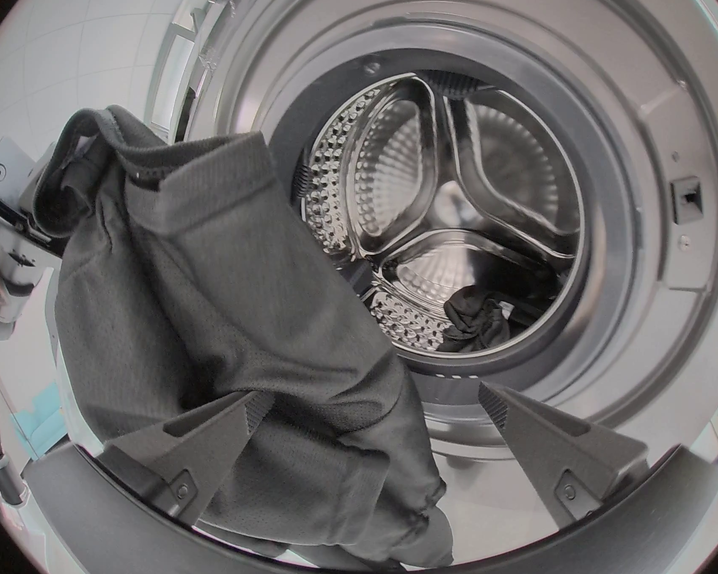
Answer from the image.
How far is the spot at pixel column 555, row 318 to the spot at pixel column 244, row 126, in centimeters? Straight line: 33.4cm.
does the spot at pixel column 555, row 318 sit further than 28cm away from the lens No
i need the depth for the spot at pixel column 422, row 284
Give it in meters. Roughly 0.473m.
